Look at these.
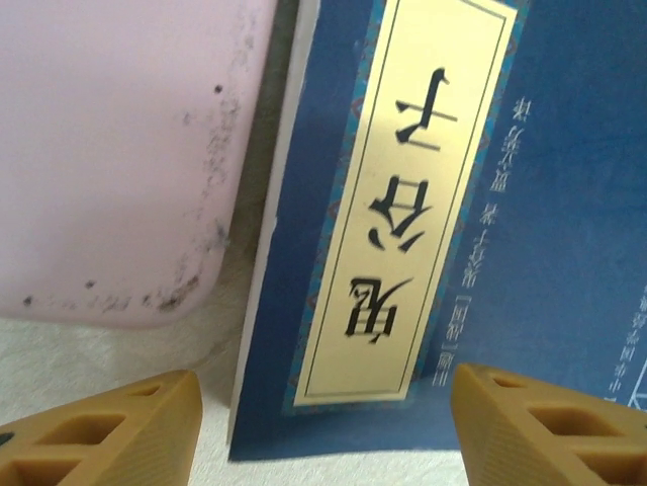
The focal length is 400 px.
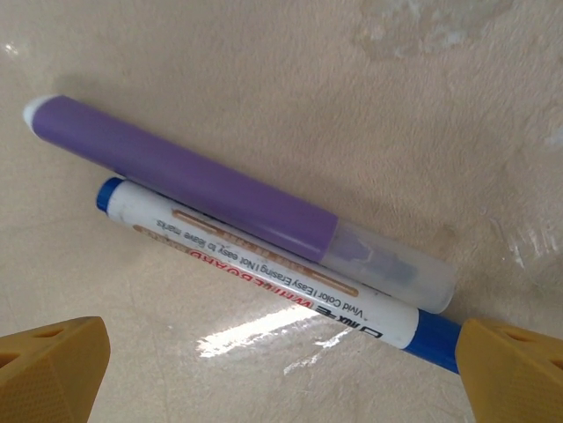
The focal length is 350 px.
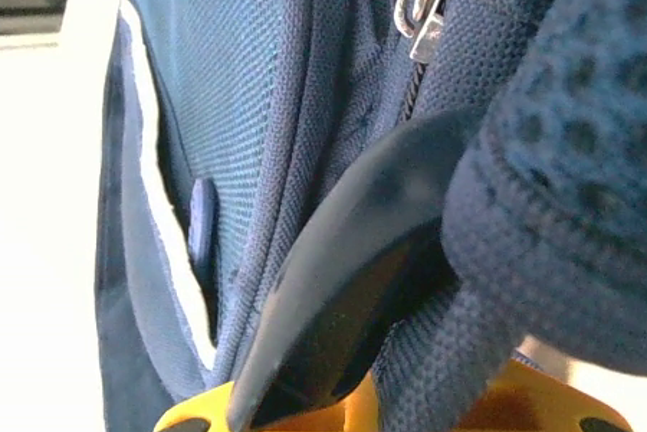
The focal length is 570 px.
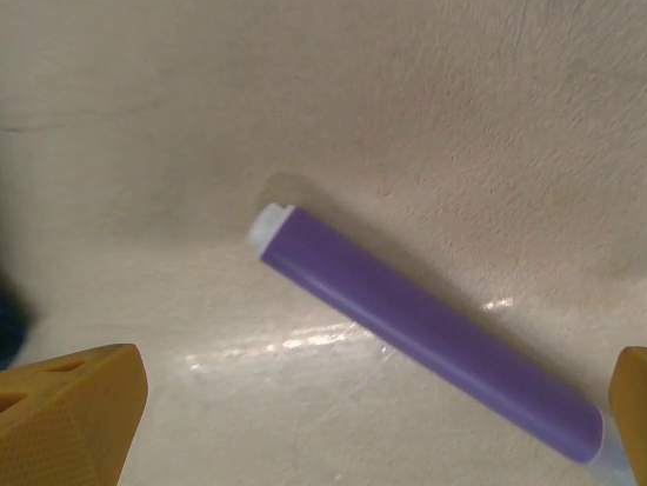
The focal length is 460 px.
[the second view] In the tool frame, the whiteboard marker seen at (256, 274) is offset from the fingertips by 0.3 inches to the left, 0.4 inches up and 0.5 inches forward.
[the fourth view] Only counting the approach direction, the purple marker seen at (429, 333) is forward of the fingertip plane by 0.5 inches.
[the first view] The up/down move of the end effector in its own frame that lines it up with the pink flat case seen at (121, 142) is 2.2 inches up.
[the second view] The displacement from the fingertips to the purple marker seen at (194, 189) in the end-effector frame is 1.0 inches to the left, 1.3 inches up and 0.8 inches forward.
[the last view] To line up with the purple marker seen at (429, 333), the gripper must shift right.
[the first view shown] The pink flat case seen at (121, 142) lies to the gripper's left.
